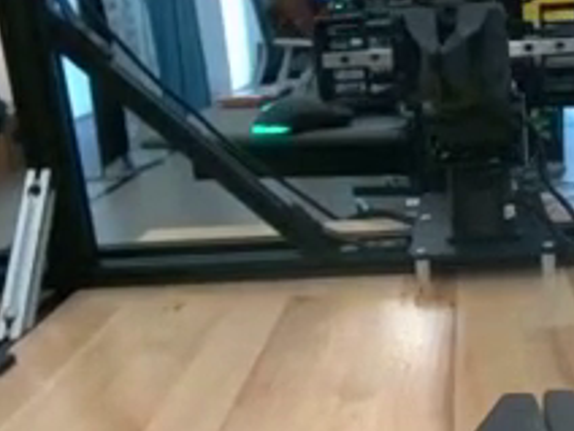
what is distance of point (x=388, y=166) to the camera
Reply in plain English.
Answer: Its depth is about 1129 mm.
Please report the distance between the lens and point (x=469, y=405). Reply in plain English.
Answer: 515 mm.
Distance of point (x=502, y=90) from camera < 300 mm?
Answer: no
